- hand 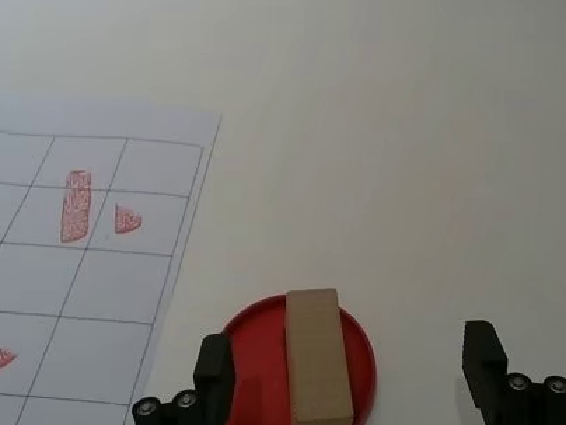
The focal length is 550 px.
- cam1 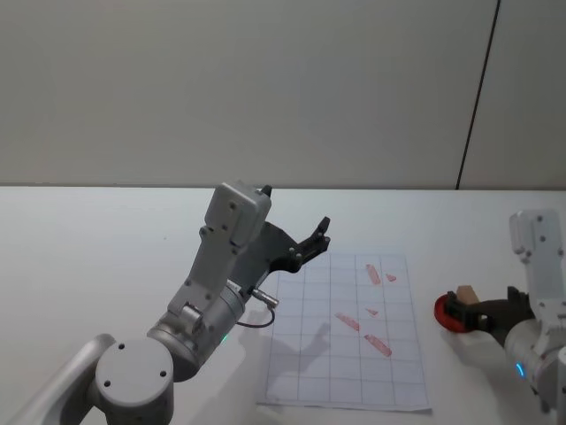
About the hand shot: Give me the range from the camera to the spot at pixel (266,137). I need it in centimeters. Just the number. 30.2
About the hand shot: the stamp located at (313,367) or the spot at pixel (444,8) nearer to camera stamp located at (313,367)
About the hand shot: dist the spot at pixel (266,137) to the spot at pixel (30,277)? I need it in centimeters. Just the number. 13.3
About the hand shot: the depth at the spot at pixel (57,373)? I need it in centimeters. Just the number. 22.8
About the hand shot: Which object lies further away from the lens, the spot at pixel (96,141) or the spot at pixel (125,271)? spot at pixel (96,141)
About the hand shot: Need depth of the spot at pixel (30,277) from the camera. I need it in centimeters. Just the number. 25.4
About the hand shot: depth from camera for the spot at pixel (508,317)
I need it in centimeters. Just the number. 24.1
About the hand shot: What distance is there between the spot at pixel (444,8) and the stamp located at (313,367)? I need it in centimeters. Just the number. 27.3
